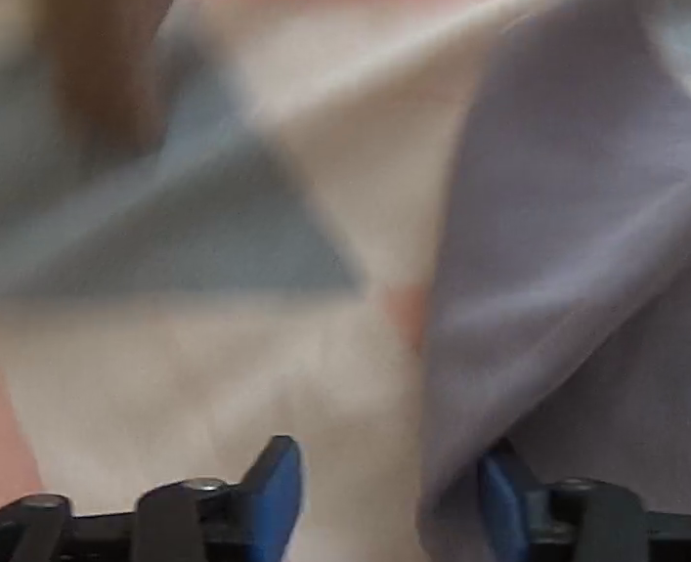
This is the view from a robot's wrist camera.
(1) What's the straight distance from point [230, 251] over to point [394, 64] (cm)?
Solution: 7.3 cm.
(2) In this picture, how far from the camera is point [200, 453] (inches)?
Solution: 7.3 in.
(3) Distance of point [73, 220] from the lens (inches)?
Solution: 8.4 in.
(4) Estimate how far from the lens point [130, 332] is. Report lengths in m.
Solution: 0.202 m.
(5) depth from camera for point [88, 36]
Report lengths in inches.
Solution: 8.6 in.
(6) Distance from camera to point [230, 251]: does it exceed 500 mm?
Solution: No.
